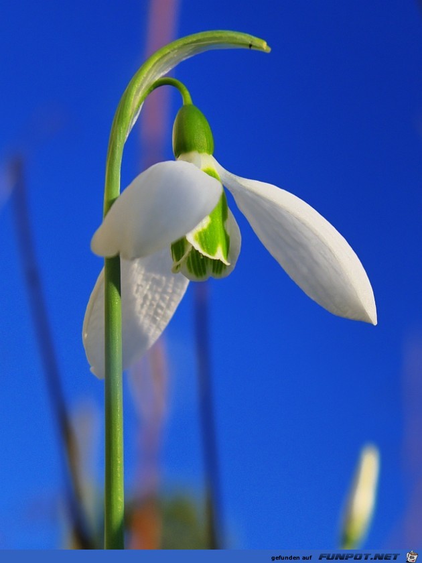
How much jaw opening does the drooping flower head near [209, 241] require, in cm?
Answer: 3.2 cm
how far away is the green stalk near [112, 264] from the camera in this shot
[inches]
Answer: 4.7 in
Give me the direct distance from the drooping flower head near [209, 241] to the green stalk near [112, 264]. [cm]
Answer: 1.5 cm
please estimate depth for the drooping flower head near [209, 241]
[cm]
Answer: 12.8 cm
